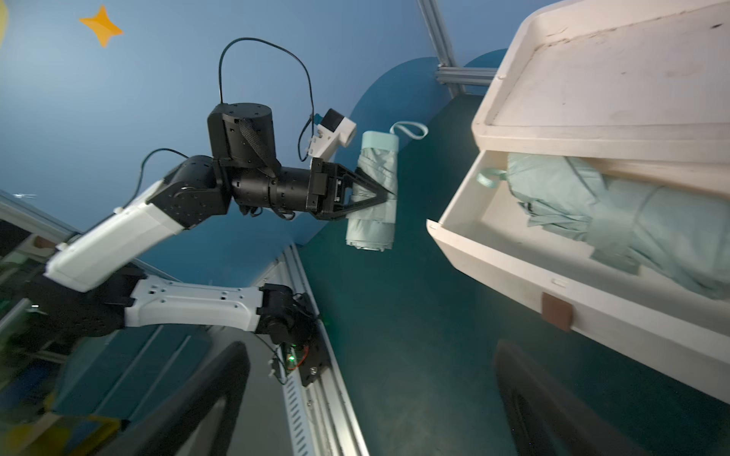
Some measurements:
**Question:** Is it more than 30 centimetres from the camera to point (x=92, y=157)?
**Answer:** Yes

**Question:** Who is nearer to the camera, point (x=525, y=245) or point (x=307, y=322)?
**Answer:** Point (x=525, y=245) is closer.

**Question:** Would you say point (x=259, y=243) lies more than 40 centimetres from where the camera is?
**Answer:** Yes

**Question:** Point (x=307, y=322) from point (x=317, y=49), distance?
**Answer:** roughly 62.4 centimetres

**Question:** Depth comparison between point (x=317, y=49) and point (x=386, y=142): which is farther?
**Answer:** Point (x=317, y=49) lies farther out.

